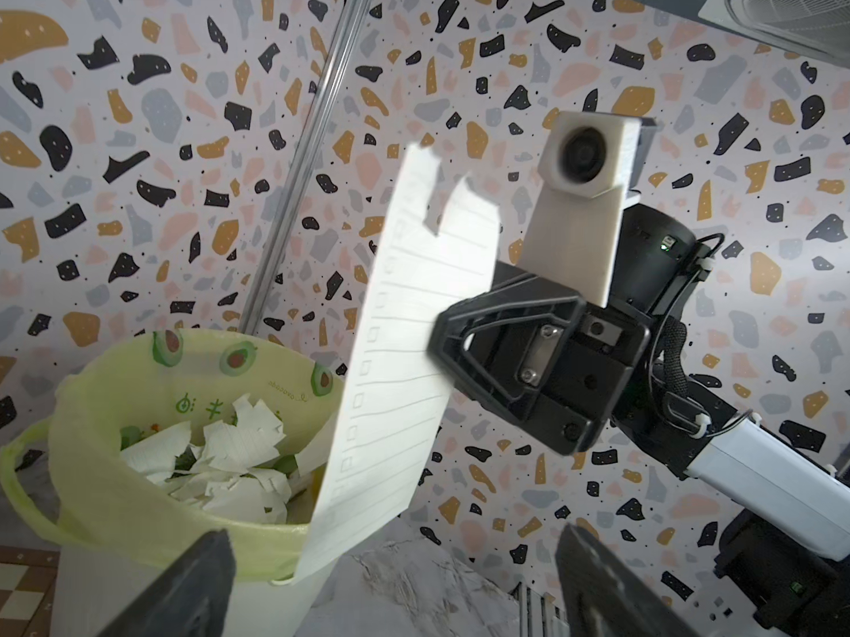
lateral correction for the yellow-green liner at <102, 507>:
left
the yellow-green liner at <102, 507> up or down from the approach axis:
down
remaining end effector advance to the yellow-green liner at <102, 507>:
10 cm
